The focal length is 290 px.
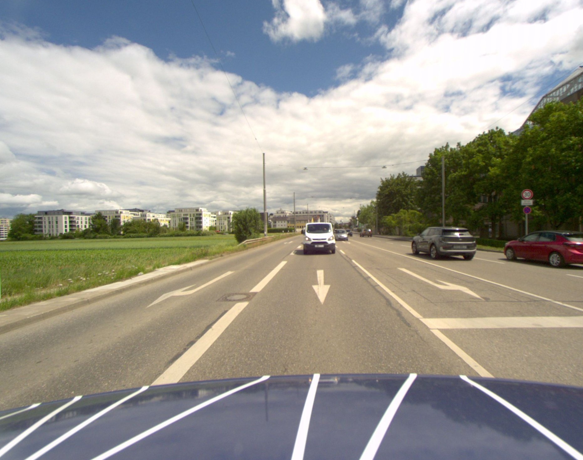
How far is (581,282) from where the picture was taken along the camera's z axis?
7.74 metres

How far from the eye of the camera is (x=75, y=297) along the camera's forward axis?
7.34 metres

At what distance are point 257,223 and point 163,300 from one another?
68.4 ft

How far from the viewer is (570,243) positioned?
974 centimetres

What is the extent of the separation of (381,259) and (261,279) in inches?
291

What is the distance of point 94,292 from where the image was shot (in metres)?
7.86

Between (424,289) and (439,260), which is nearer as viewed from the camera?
(424,289)

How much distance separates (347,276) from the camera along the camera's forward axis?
973 cm

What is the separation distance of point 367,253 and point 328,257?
3744 millimetres

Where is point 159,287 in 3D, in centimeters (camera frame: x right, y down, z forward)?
(-385, 170, 884)

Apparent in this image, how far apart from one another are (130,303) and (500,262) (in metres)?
14.8

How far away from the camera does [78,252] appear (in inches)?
1649

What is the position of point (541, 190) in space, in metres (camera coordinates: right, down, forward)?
(18.73, -2.92, 19.64)

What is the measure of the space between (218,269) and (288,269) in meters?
3.06

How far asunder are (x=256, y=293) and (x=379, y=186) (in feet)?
210

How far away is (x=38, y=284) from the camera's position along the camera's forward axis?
1451cm

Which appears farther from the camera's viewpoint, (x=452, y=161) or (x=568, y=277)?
(x=452, y=161)

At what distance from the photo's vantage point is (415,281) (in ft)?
27.5

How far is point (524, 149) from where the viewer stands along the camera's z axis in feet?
72.6

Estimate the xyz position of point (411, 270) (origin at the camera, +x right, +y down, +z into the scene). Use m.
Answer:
(4.64, 1.55, 10.58)

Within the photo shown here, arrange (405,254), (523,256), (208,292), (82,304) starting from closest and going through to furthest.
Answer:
(82,304) < (208,292) < (523,256) < (405,254)

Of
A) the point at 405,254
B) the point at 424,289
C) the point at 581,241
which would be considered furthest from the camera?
the point at 405,254

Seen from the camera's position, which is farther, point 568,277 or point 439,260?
point 439,260
